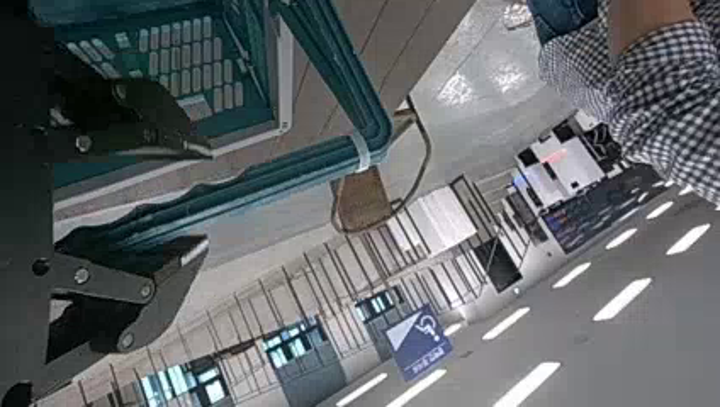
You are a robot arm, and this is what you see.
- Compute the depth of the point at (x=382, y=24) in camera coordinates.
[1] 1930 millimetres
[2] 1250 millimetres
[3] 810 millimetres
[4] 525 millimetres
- 4
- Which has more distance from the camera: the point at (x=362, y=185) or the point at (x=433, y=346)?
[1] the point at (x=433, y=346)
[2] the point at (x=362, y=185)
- 1
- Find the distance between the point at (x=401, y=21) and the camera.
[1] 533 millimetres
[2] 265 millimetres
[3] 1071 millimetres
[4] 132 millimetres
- 1
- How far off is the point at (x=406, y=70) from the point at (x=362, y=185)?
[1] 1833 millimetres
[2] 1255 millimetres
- 2
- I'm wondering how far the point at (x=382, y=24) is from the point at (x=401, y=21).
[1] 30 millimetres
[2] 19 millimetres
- 1
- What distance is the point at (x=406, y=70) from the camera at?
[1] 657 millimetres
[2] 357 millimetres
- 1
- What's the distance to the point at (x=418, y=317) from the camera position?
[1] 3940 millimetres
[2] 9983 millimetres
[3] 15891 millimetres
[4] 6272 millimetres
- 1
